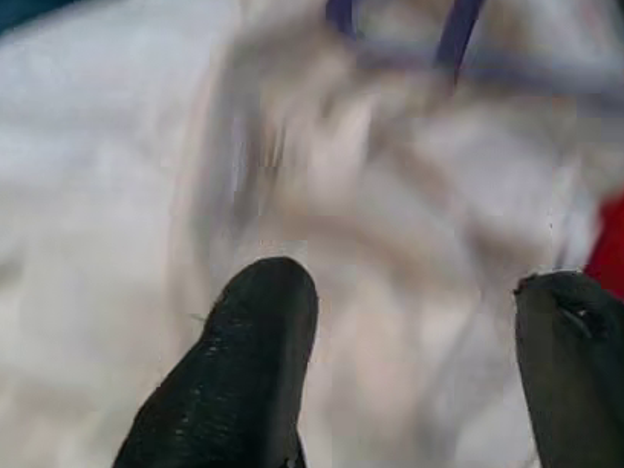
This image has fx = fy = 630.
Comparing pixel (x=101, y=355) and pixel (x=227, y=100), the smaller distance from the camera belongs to pixel (x=101, y=355).
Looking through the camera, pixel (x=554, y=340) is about 0.08 m away.
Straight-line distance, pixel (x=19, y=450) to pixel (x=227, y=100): 0.11 m.
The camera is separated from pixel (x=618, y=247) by 0.19 m.
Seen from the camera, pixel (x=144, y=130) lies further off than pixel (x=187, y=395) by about 0.15 m.
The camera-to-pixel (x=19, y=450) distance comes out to 0.14 m.
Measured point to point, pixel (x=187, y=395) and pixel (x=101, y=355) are 0.09 m apart.
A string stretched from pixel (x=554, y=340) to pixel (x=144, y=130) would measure 0.17 m.
